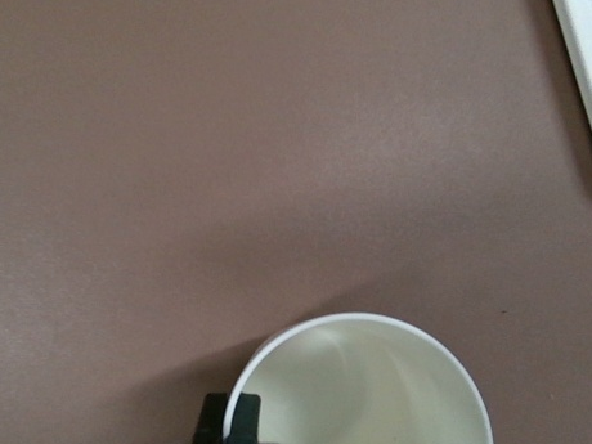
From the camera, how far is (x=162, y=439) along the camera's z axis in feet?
0.682

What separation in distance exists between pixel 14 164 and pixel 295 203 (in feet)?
0.409

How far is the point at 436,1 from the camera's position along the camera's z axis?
0.262 m

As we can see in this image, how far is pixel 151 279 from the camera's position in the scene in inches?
8.47

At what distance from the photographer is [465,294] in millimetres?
247

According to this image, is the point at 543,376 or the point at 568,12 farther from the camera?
the point at 568,12

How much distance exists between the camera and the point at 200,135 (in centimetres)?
22.8

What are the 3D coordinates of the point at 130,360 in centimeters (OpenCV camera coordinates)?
(-7.2, 6.0, 20.9)

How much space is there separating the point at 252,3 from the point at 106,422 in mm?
202

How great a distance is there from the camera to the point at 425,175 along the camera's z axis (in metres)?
0.250

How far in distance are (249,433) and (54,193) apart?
0.139m

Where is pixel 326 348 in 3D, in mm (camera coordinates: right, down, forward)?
(13, 54, 211)

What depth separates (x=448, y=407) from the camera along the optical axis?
16.1 cm

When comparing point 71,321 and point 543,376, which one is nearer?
point 71,321

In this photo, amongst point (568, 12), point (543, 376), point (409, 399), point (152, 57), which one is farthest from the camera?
point (568, 12)

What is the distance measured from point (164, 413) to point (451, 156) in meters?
0.182

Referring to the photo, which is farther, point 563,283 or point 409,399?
point 563,283

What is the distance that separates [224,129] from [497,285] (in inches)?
6.01

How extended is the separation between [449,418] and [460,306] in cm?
9.2

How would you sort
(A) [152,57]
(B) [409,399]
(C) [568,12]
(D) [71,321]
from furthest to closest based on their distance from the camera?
(C) [568,12] > (A) [152,57] > (D) [71,321] > (B) [409,399]

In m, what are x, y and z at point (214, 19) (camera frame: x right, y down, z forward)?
(-0.038, -0.094, 0.236)

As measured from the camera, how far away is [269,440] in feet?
0.685

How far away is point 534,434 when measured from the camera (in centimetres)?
24.6
